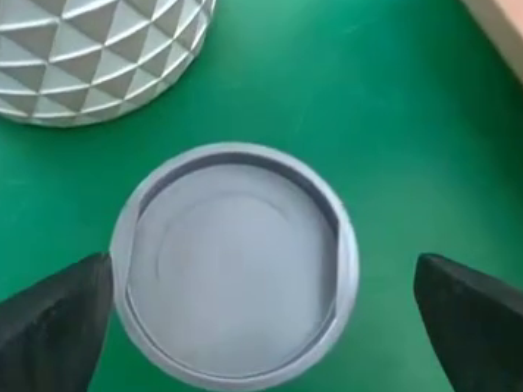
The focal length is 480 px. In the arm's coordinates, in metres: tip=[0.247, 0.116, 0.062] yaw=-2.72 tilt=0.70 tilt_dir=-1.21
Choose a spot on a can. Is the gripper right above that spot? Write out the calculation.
Can: pixel (237, 265)
Where the gripper would land: (260, 282)
Error right in the picture ≈ -0.006 m
Error up in the picture ≈ 0.004 m
Picture right, in the arm's axes = (cos(yaw), sin(yaw)) = (cos(-2.72), sin(-2.72)) = (-0.912, -0.409)
Picture up, in the arm's axes = (-sin(yaw), cos(yaw)) = (0.409, -0.912)
Move = error right · picture right + error up · picture up = -0.006 · (-0.912, -0.409) + 0.004 · (0.409, -0.912) = (0.007, -0.001) m
Goal = tip + move = (0.247, 0.116) + (0.007, -0.001) = (0.254, 0.115) m
Length of the move = √(0.007² + (-0.001)²) = 0.007 m
Lined up (within 0.02 m)? 0.007 < 0.02, so yes
